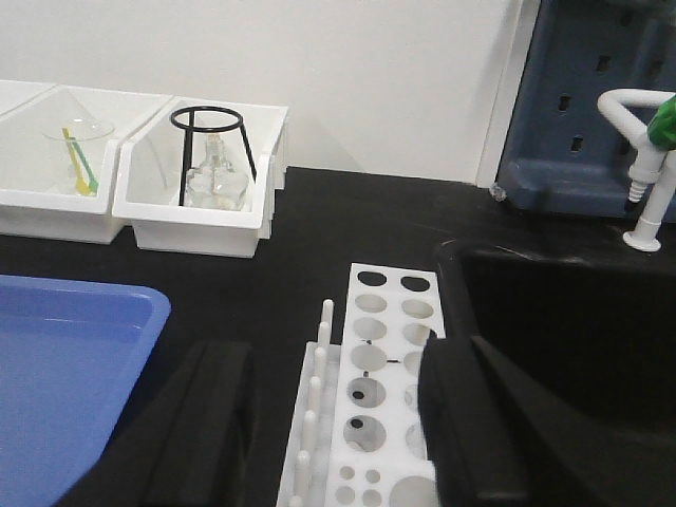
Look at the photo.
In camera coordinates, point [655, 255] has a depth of 25.9 inches.
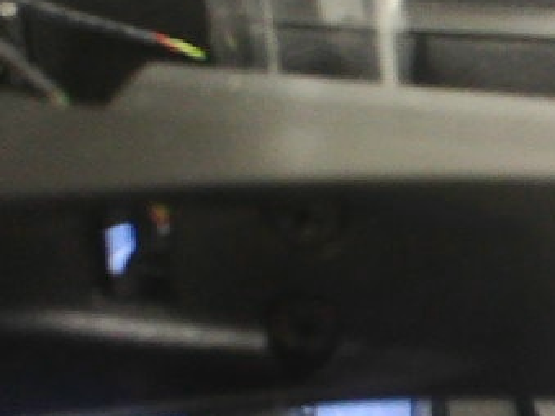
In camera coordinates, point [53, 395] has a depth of 2.5 inches.
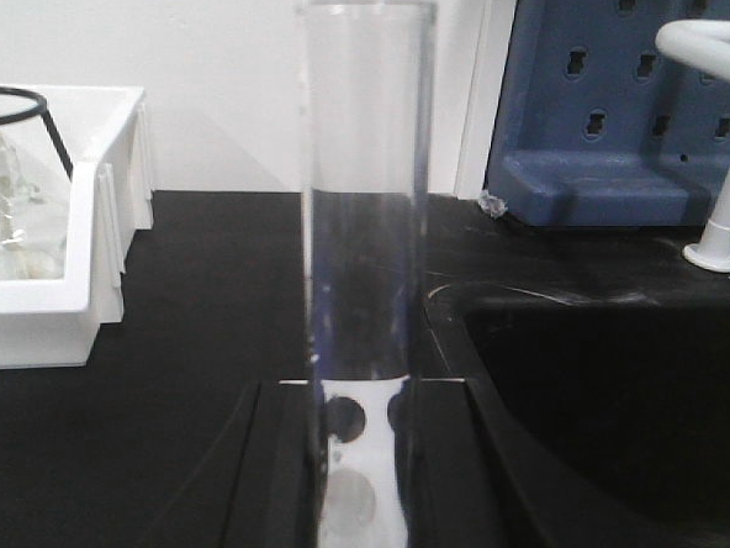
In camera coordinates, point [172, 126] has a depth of 22.2 inches.
